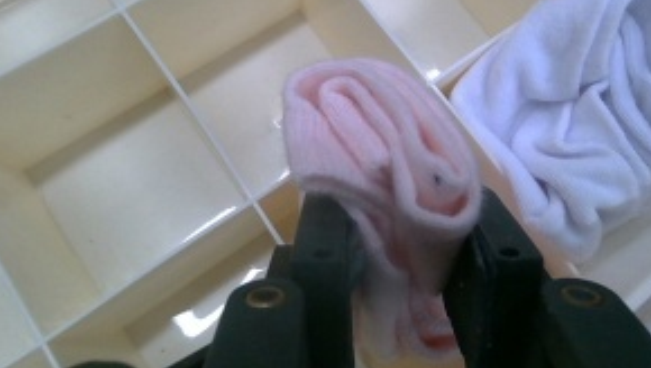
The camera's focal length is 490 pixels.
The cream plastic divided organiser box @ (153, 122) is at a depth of 7 in.
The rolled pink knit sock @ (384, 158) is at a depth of 3 in.
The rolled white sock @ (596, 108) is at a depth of 5 in.
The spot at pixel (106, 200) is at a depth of 7 in.
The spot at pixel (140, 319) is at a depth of 6 in.
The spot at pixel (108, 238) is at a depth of 6 in.
